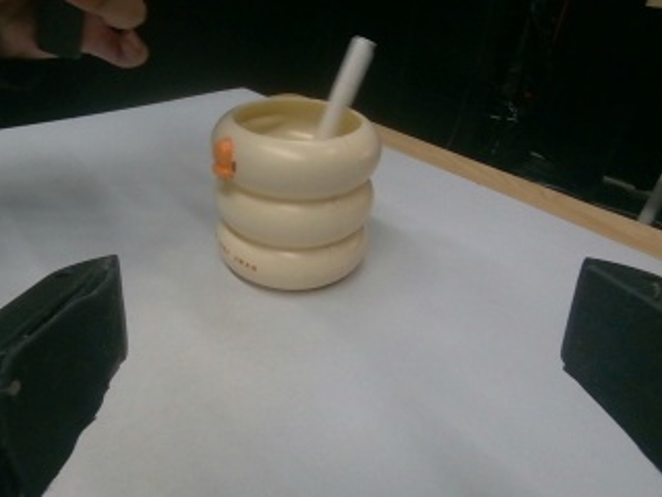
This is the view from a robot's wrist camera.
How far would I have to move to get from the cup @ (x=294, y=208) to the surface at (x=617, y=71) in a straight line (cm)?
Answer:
About 183.0 centimetres, straight-line.
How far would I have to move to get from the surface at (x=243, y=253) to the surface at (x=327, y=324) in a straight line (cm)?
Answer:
About 6.7 centimetres, straight-line.
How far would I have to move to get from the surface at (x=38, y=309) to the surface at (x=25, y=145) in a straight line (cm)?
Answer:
About 48.8 centimetres, straight-line.
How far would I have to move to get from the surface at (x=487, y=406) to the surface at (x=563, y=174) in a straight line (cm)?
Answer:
About 193.8 centimetres, straight-line.
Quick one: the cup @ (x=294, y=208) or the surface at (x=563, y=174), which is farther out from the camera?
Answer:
The surface at (x=563, y=174) is the farther one.
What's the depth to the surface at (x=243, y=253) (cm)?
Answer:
Maybe 27.3 centimetres.
